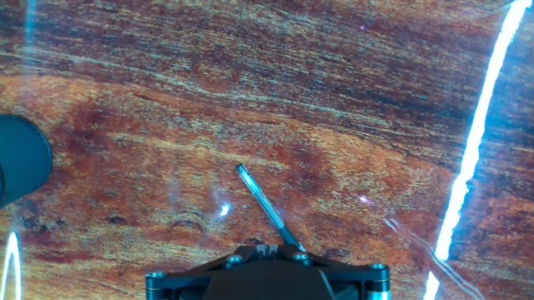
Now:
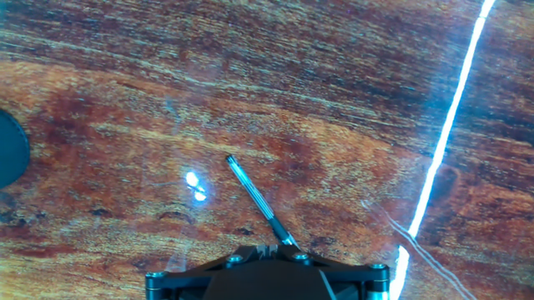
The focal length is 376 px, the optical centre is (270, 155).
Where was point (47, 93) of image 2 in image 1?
[70, 105]
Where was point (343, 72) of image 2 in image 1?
[352, 82]
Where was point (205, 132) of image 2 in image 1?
[216, 142]
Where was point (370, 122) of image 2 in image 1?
[382, 132]
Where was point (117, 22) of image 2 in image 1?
[134, 38]
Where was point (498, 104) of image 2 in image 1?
[517, 113]
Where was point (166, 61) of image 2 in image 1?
[179, 73]
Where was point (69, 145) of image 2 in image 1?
[88, 154]
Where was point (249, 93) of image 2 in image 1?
[258, 103]
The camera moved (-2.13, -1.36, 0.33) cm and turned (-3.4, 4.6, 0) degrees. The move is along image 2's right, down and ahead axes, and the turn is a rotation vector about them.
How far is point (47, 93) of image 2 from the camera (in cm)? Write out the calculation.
Match in image 1: (70, 105)
Lens distortion: small
With the camera's turn undone = (70, 105) rotated by (3.4, -4.6, 0) degrees = (27, 79)
Shift in x = 27 - 47 = -20 px
Pixels from centre = 27 - 270 = -243 px
Depth = (focal length * move right - pixels from centre * move ahead) / shift = (376 * (-2.13) - (-243) * 0.33) / (-20) = (-800.88 - (-80.19)) / (-20) = -720.69 / (-20) = 36.0 cm
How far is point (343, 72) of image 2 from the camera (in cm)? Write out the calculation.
Match in image 1: (352, 82)
Lens distortion: small
With the camera's turn undone = (352, 82) rotated by (3.4, -4.6, 0) degrees = (322, 60)
Shift in x = 322 - 343 = -21 px
Pixels from centre = 322 - 270 = 52 px
Depth = (focal length * move right - pixels from centre * move ahead) / shift = (376 * (-2.13) - 52 * 0.33) / (-21) = (-800.88 - 17.16) / (-21) = -818.04 / (-21) = 39.0 cm
